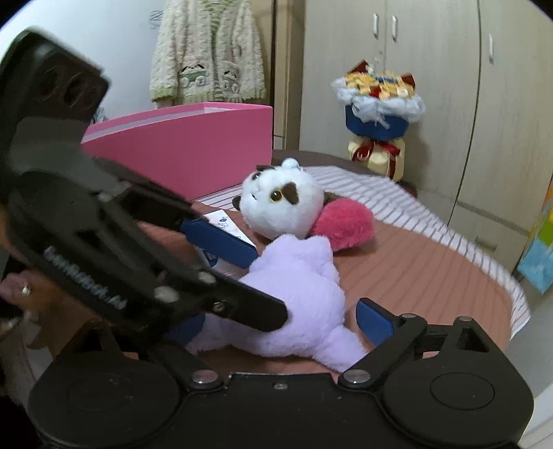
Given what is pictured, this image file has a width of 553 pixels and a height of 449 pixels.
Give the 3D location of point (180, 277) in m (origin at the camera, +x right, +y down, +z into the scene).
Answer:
(-0.034, 0.011, 0.083)

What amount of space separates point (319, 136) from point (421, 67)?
1.713 feet

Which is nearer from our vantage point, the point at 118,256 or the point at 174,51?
the point at 118,256

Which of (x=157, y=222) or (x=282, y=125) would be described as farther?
(x=282, y=125)

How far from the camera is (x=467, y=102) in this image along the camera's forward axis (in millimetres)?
581

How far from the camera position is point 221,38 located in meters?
0.872

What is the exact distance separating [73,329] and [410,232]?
13.47 inches

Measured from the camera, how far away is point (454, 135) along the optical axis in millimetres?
668

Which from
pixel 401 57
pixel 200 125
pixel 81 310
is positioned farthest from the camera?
pixel 401 57

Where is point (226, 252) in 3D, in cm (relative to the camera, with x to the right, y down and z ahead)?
(-3.8, 0.6, 18.3)

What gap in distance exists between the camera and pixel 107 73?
1.012 m

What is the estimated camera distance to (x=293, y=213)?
0.200 meters

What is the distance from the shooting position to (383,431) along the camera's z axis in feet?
0.123

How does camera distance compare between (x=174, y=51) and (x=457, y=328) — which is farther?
(x=174, y=51)

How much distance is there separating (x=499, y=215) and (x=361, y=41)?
0.807 m

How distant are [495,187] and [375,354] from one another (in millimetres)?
946

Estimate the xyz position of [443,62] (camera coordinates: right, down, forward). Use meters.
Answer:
(0.544, -0.608, 0.562)

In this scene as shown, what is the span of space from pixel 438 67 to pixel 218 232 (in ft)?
2.998

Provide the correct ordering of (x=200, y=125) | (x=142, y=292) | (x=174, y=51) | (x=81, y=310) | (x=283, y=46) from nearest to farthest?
(x=142, y=292) → (x=81, y=310) → (x=200, y=125) → (x=174, y=51) → (x=283, y=46)

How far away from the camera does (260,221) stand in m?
0.208

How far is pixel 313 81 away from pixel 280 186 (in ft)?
3.109

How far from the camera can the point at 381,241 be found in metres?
0.255

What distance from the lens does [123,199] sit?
12.2 centimetres
